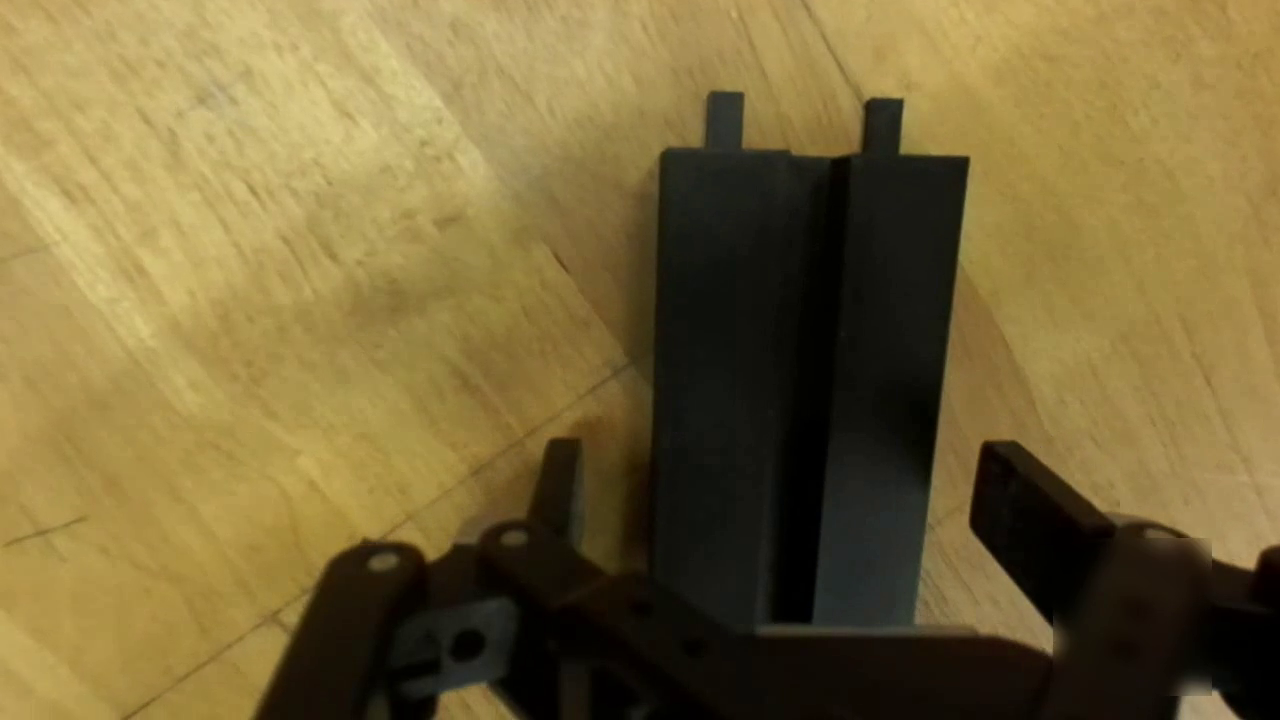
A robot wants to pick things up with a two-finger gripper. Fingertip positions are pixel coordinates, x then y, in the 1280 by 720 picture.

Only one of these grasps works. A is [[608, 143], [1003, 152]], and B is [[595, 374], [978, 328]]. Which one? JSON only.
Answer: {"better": "B", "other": "off_balance"}

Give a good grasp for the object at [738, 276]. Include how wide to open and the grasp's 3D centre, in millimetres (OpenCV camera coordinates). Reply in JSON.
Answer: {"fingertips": [[598, 390], [956, 396]], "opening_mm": 85, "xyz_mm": [32, 7, 171]}

